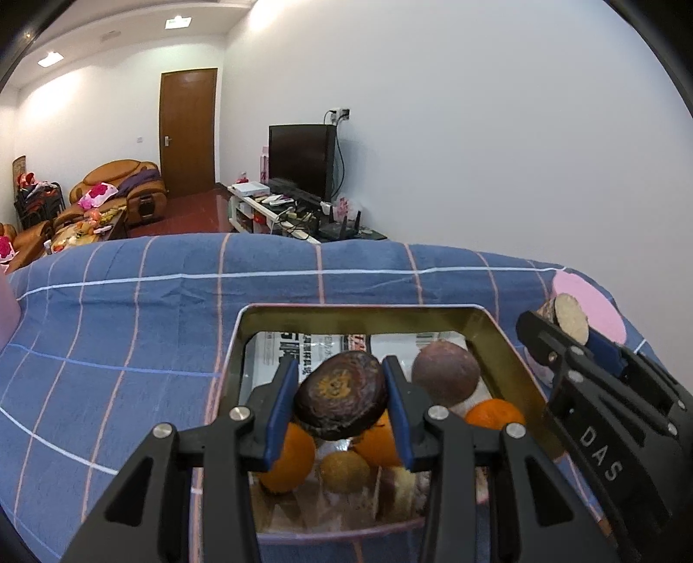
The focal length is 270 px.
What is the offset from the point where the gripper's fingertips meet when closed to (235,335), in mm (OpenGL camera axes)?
(-64, 10, -26)

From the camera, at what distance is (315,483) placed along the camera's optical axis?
127mm

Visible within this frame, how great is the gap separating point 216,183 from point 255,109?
1.948 meters

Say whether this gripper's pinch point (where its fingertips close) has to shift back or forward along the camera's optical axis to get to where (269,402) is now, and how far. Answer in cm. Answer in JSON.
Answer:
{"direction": "back", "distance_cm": 4.7}

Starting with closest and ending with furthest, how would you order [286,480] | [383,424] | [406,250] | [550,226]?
[286,480] < [383,424] < [406,250] < [550,226]

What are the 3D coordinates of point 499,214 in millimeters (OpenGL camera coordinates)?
(606, 308, -832)

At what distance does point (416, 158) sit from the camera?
1.047 m

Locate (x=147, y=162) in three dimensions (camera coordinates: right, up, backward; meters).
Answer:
(-2.593, 1.815, -2.561)

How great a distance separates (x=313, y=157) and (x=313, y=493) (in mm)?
1556

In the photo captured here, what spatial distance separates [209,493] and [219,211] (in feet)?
10.953

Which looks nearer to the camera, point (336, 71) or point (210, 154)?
point (336, 71)

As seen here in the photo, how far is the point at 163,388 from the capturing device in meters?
0.163

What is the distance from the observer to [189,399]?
0.161 meters

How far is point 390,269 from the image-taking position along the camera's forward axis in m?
0.240

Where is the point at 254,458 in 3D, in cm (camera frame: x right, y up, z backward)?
(-2.4, -4.7, -6.4)

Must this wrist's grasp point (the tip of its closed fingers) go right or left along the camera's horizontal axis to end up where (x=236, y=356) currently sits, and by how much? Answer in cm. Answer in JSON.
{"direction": "left", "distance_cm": 6.7}

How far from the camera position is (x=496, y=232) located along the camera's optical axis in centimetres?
86.8

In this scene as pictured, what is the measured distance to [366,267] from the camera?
236 millimetres

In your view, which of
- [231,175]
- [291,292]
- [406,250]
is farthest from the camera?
[231,175]

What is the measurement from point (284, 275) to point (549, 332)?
0.199 m

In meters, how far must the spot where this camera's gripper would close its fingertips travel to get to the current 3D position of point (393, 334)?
0.102

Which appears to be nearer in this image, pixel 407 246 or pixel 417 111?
pixel 407 246

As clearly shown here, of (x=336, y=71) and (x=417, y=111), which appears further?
(x=336, y=71)

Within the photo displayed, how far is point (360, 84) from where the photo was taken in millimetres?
1108

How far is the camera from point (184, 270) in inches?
8.43

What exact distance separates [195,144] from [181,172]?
18.83 inches

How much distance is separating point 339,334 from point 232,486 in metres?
0.170
